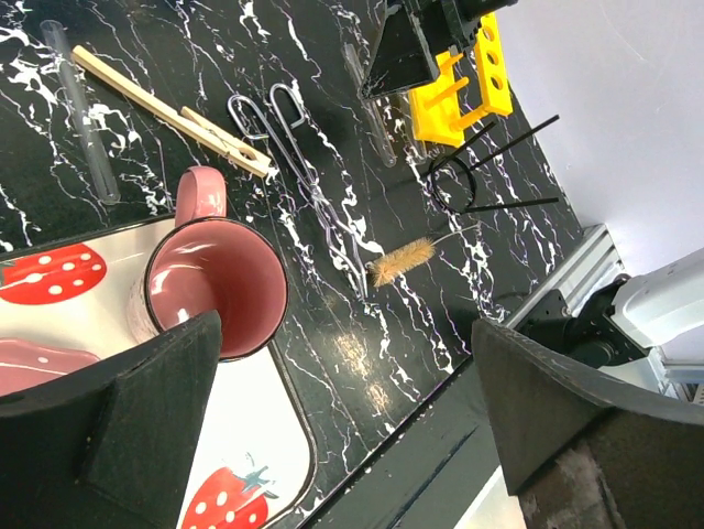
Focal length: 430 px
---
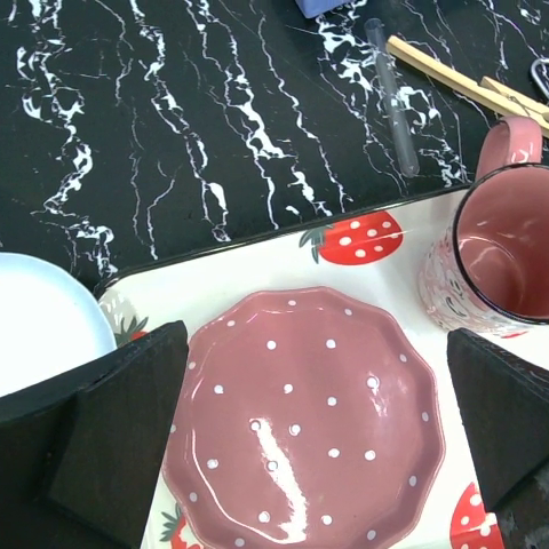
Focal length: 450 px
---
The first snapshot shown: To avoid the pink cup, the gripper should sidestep right.
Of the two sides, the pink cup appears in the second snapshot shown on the right.
